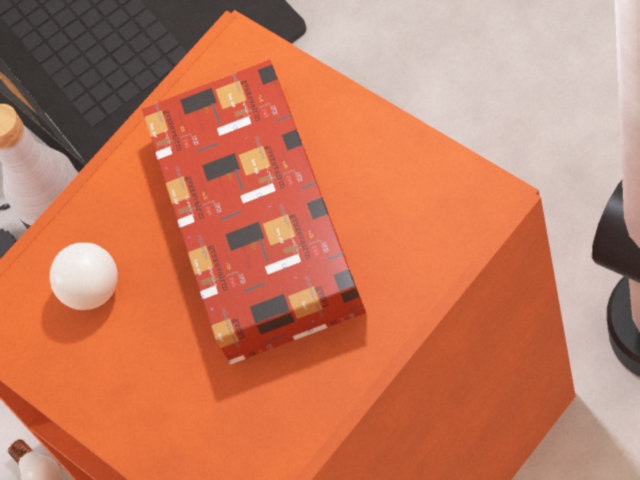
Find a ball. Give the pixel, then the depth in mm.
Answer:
(83,276), 1084 mm

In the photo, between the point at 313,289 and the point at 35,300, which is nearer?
the point at 313,289

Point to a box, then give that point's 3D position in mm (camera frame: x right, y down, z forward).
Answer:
(251, 213), at (-43, -17, 1083)

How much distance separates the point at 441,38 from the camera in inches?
61.29

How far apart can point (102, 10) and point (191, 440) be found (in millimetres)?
675

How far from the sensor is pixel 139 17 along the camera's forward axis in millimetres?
1619

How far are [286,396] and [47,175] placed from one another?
0.394 metres

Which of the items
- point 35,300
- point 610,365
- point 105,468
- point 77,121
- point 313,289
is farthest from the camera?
point 77,121

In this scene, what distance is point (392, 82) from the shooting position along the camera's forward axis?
60.82 inches

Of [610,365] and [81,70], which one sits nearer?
[610,365]

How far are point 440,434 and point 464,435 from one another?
4.5 cm

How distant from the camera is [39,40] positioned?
162.9cm

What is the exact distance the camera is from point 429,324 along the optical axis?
1065 mm

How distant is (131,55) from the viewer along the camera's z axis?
1.600 metres

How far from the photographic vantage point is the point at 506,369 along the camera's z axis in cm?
120.8

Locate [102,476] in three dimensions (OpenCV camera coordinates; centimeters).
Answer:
(-15.5, 16.8, 123.6)

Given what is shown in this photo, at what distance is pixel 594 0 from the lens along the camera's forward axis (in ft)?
5.064

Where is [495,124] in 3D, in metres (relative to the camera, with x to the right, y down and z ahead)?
(0.152, -0.100, 1.504)

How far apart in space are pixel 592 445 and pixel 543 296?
20.9 cm
